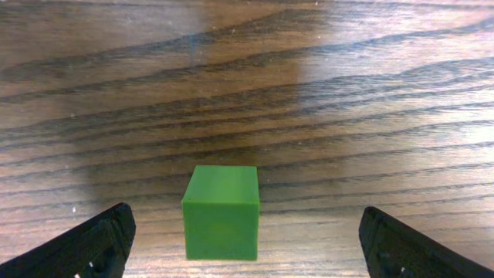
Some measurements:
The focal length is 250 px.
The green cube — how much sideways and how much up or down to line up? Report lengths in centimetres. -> 0.8 cm left, 1.3 cm up
